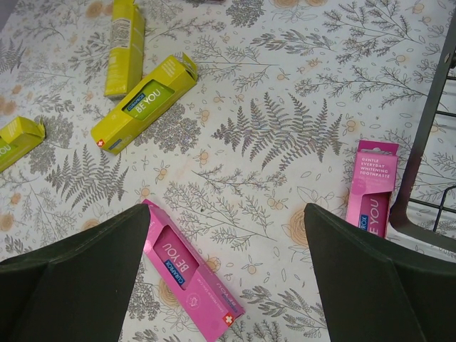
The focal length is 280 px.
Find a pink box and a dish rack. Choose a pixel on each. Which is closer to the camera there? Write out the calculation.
Pink box: pixel (209, 304), depth ≈ 27.7 cm
Dish rack: pixel (400, 220), depth ≈ 22.3 cm
Depths: 22.3 < 27.7
Closer to the camera: dish rack
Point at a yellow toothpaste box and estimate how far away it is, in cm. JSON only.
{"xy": [23, 135], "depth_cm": 43.9}
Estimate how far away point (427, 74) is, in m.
0.299
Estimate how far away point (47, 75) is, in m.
0.506
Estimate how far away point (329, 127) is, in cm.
31.8
